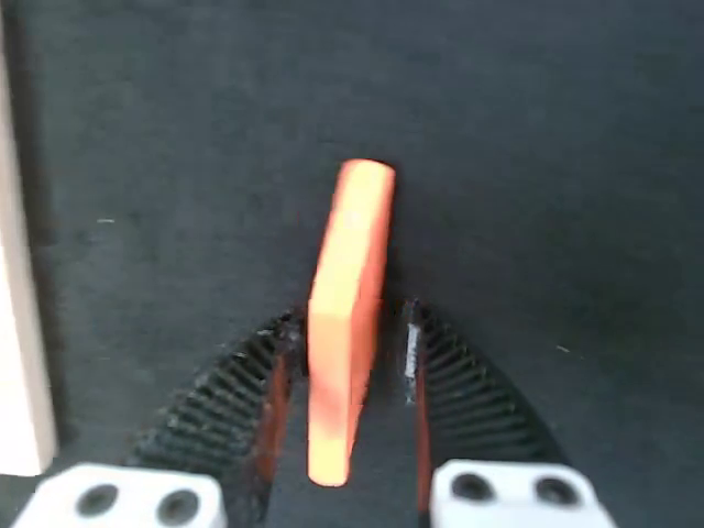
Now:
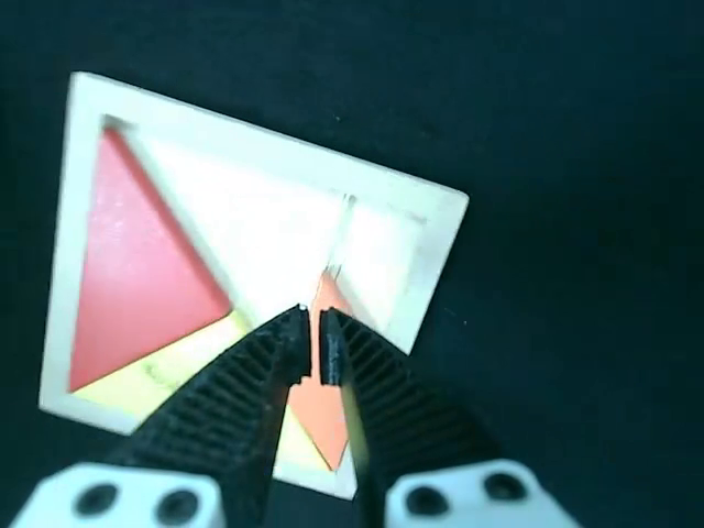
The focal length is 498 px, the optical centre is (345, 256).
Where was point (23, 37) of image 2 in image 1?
out of view
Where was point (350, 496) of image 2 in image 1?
hidden
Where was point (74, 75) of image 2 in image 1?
out of view
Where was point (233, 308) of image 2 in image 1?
out of view
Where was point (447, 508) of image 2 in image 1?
on the gripper
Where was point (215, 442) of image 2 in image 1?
on the gripper
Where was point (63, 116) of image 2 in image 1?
out of view
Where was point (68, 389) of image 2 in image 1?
out of view
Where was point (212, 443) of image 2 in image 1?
on the gripper
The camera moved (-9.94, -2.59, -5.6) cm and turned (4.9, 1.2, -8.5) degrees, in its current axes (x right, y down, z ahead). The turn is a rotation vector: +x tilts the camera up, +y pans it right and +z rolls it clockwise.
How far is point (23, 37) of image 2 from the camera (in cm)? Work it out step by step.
In image 1: out of view, so can't triangulate
Depth by eye ~ 15.4 cm
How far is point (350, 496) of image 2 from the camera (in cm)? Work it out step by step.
In image 1: hidden, so can't triangulate
Depth by eye ~ 19.2 cm
